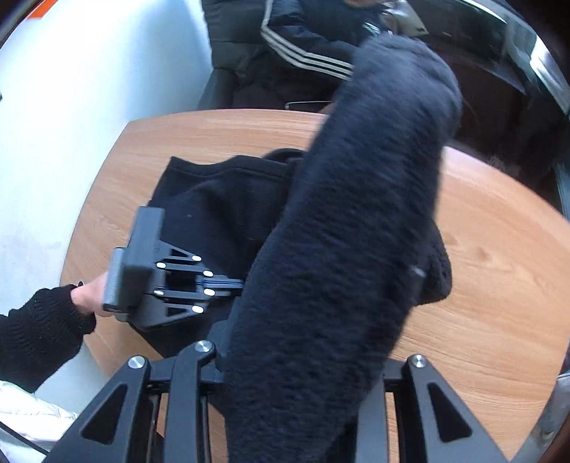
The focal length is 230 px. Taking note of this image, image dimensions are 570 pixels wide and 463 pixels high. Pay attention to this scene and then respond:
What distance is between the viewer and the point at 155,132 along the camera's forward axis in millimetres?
531

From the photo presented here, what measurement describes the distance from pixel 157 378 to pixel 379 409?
7.4 cm

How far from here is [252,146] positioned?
0.371 metres

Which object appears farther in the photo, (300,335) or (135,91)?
(135,91)

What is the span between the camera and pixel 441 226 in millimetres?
238

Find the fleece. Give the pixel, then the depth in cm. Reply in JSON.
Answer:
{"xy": [357, 251], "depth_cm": 5.7}

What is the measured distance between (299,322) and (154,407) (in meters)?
0.062

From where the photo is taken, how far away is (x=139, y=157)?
522mm

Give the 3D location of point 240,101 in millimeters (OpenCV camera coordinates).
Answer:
(-153, -462, 692)

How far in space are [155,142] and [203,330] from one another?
20.20 inches

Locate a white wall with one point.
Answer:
[64, 123]

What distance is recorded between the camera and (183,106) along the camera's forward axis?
797 millimetres

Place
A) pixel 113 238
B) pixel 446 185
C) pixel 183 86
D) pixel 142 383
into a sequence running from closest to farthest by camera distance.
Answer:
pixel 142 383
pixel 446 185
pixel 113 238
pixel 183 86

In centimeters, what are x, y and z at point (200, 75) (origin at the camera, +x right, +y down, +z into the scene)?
(-38.9, -74.2, 81.8)

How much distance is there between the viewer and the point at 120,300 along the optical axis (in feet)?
0.511

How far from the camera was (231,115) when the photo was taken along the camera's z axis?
425 millimetres

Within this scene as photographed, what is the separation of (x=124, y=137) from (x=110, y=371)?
0.767 meters

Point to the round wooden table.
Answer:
(504, 273)

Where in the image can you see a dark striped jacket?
[313, 42]

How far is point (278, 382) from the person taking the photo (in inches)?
2.05

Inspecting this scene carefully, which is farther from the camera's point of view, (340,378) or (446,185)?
(446,185)
